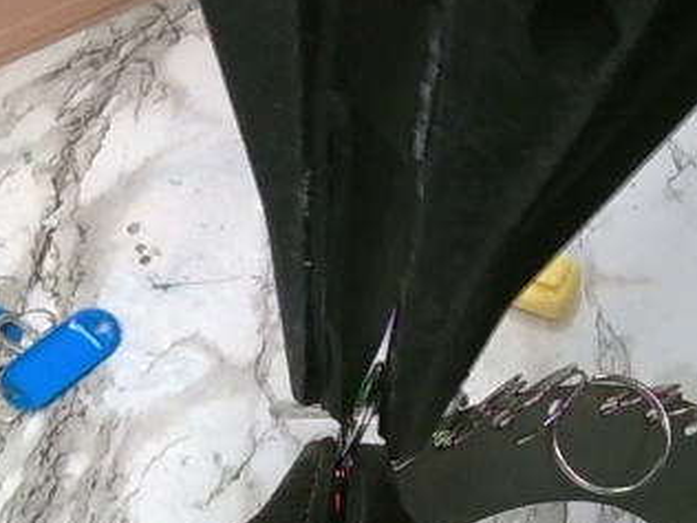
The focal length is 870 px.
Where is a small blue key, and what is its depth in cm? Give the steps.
Pixel: (82, 343)
Endpoints: (7, 400), (113, 318)
Size in pixels = √((113 - 7)² + (400 - 318)²) = 134 px
True size ≈ 4.8 cm
Depth = focal length × true size / size in pixels = 870 × 4.8 / 134 = 31.2 cm
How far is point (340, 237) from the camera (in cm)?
10.6
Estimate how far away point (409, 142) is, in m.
0.102
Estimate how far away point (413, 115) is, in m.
0.099
